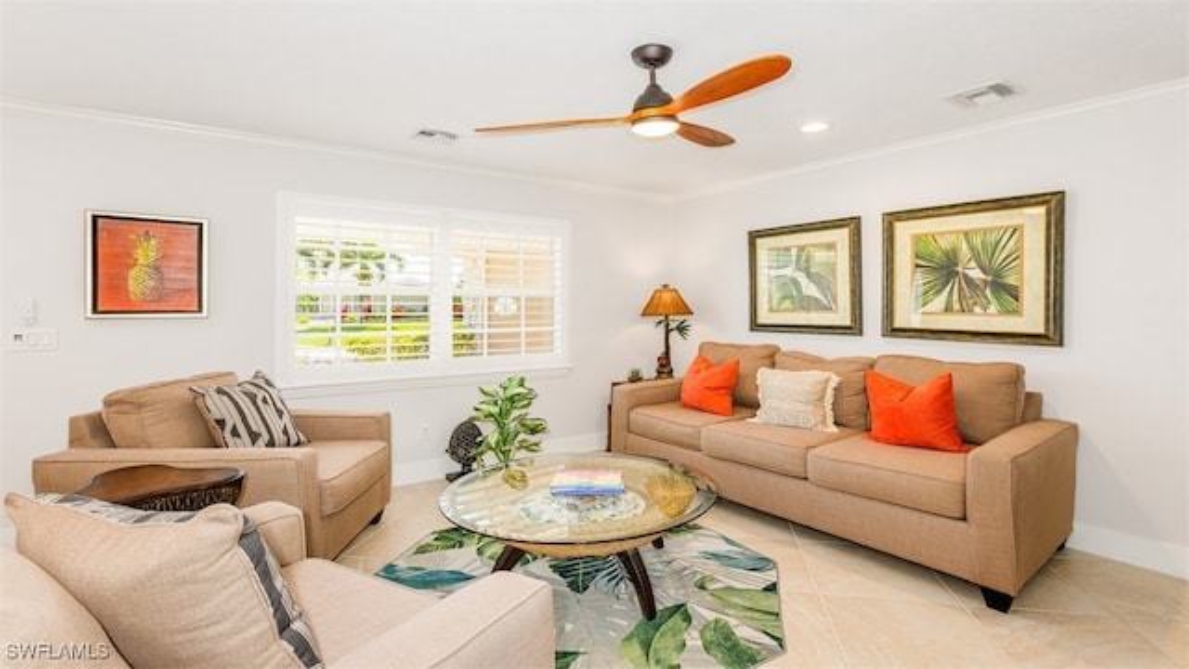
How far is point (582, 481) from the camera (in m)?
2.52
